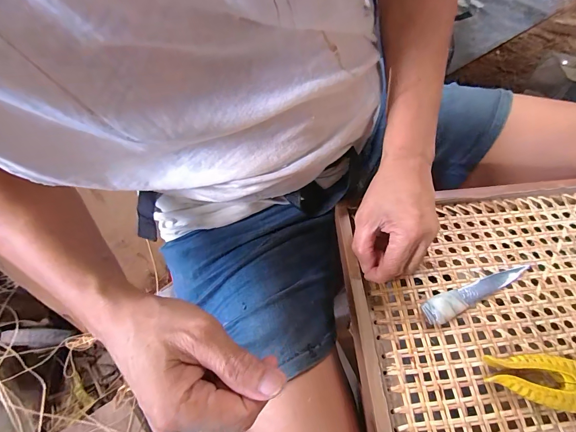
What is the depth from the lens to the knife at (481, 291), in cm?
33.3
